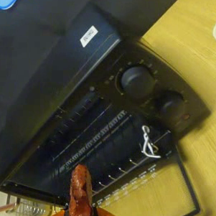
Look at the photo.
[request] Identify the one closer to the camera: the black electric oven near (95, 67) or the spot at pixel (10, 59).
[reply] the black electric oven near (95, 67)
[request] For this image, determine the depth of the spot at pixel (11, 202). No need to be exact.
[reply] 479 mm
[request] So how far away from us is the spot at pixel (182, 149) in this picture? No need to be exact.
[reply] 323 mm
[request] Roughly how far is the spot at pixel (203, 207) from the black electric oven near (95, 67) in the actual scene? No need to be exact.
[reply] 225 mm
